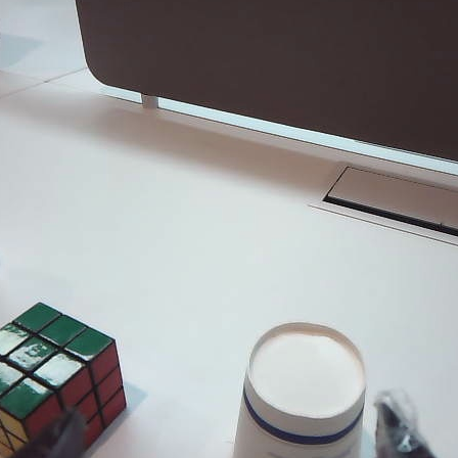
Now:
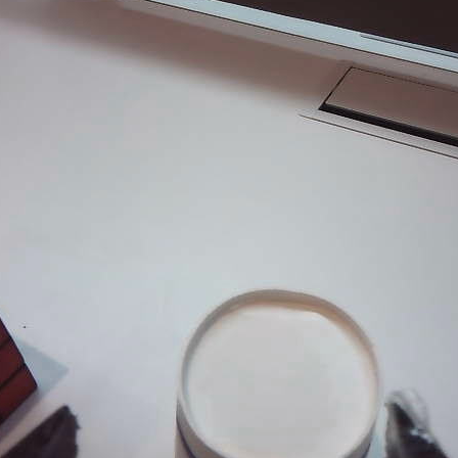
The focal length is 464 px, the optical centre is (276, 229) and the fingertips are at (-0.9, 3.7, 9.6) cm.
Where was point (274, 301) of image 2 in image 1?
[301, 330]
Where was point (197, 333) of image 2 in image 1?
[255, 348]
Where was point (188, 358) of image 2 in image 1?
[252, 360]
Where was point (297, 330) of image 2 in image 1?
[315, 347]
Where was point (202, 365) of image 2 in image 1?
[260, 365]
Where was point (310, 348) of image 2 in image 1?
[323, 356]
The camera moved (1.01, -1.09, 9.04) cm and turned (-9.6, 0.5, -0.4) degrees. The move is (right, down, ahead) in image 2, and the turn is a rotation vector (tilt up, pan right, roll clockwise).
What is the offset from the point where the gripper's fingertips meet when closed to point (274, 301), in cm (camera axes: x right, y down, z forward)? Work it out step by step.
Match in image 1: (301, 330)
Lens distortion: small
Corrected for the turn = (301, 330) rotated by (9.6, -0.5, 0.4) degrees = (296, 251)
Parallax in y = 251 − 301 = -50 px
Pixels from centre = 251 − 229 = 22 px
Depth = (focal length × move down − pixels from centre × move ahead) ÷ parallax = (464 × (-1.09) − 22 × 9.04) ÷ (-50) = (-505.76 − 198.88) ÷ (-50) = -704.64 ÷ (-50) = 14.1 cm
Right of the camera = (x − centre x) × depth ÷ focal length = (274 − 276) × 14.1 ÷ 464 = -0.1 cm
Down from the camera = (y − centre y) × depth ÷ focal length = (301 − 229) × 14.1 ÷ 464 = 2.2 cm
Offset = (right, down, depth) − fingertips = (-0.1, 2.2, 14.1) − (-0.9, 3.7, 9.6) = (0.8, -1.5, 4.5) cm
Between the fingers? no
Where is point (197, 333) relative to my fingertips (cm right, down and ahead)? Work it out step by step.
Match in image 1: (255, 348)
Lens distortion: small
Corrected for the turn = (255, 348) rotated by (9.6, -0.5, 0.4) degrees = (251, 268)
Parallax in y = 268 − 333 = -65 px
Pixels from centre = 268 − 229 = 39 px
Depth = (focal length × move down − pixels from centre × move ahead) ÷ parallax = (464 × (-1.09) − 39 × 9.04) ÷ (-65) = (-505.76 − 352.56) ÷ (-65) = -858.32 ÷ (-65) = 13.2 cm
Right of the camera = (x − centre x) × depth ÷ focal length = (197 − 276) × 13.2 ÷ 464 = -2.2 cm
Down from the camera = (y − centre y) × depth ÷ focal length = (333 − 229) × 13.2 ÷ 464 = 3.0 cm
Offset = (right, down, depth) − fingertips = (-2.2, 3.0, 13.2) − (-0.9, 3.7, 9.6) = (-1.3, -0.7, 3.6) cm
Between the fingers? no
